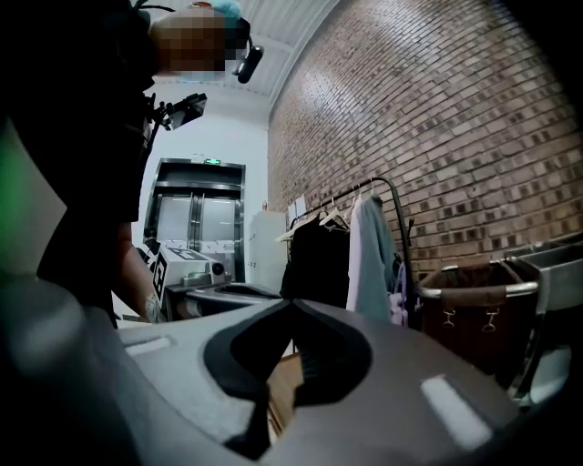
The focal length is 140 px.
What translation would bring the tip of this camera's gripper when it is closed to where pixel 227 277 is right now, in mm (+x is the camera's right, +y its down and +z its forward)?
(-98, 16, 96)

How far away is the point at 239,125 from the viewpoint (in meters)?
3.02

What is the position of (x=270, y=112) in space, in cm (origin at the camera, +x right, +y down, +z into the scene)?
(-69.3, -362.9, 331.7)

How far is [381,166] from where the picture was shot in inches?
30.13

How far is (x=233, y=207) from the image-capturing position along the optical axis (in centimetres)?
285.2

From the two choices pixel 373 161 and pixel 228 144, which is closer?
pixel 373 161

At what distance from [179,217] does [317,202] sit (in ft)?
9.21

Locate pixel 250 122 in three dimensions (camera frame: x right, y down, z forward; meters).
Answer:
(-1.201, -3.100, 3.139)

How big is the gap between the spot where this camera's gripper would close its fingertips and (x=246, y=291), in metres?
0.07

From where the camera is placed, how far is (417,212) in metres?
0.59

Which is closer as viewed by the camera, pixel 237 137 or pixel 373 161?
pixel 373 161

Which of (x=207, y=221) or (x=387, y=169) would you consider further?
(x=207, y=221)

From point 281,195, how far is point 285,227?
0.59 m

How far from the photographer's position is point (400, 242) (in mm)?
674

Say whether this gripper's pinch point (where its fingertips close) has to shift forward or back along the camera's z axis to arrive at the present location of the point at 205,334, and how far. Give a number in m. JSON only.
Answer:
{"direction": "back", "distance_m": 0.059}

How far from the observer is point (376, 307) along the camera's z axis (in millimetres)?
355

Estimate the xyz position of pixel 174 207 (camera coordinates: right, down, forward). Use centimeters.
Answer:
(-252.8, -55.3, 239.0)

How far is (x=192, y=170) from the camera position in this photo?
255.9 cm

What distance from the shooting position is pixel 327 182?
1257 millimetres

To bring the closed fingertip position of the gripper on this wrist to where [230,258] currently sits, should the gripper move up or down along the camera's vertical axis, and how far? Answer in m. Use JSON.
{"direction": "down", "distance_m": 0.443}

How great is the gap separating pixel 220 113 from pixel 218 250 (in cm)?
379.7

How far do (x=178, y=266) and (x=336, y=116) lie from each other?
5.345 ft

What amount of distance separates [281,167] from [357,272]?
7.695ft

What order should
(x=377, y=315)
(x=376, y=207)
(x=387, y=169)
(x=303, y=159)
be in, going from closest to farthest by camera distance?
(x=377, y=315) < (x=376, y=207) < (x=387, y=169) < (x=303, y=159)

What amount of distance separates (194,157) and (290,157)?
2.34m

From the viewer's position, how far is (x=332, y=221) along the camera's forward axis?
2.670 feet

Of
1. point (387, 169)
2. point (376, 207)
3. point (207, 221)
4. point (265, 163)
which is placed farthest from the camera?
point (265, 163)
